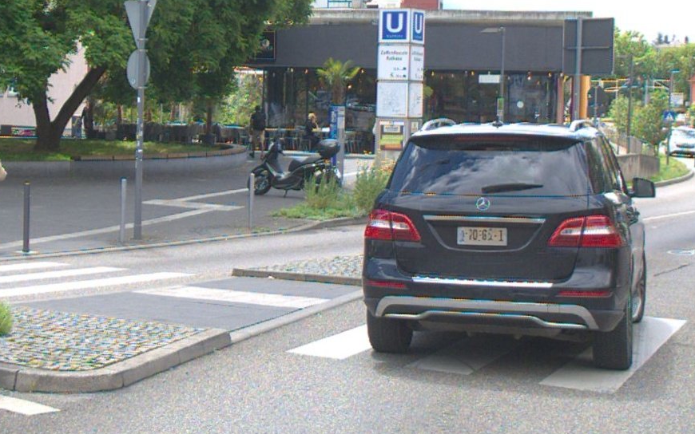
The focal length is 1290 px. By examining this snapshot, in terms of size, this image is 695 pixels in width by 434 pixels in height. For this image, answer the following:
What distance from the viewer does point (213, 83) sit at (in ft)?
120

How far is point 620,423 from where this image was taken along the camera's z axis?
787cm

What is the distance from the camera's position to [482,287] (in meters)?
8.88

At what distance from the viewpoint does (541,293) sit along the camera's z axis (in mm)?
8702

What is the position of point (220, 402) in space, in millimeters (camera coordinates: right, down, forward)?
(-774, 1081, 7898)

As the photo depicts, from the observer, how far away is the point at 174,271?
16.0m

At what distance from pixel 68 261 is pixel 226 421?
33.7ft

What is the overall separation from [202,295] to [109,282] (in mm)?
1726

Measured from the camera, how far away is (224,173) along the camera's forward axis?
116 ft

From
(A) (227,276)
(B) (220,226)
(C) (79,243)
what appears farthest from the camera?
(B) (220,226)

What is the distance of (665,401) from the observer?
8624 mm

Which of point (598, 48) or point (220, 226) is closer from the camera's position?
point (220, 226)

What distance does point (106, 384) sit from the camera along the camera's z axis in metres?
7.99

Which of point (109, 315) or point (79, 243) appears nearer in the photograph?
point (109, 315)

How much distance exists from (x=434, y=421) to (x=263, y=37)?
102 ft

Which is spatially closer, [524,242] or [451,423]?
[451,423]

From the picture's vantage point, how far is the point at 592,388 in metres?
8.94

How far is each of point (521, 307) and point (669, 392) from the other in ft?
3.77

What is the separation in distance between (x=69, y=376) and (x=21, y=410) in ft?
1.80

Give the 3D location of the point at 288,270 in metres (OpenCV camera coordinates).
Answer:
(-0.70, 0.61, 15.35)

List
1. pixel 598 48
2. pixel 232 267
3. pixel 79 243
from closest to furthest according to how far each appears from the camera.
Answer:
pixel 232 267
pixel 79 243
pixel 598 48

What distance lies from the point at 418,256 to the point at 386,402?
1.26 metres

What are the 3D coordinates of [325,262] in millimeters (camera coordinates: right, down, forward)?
(-282, 555, 16413)
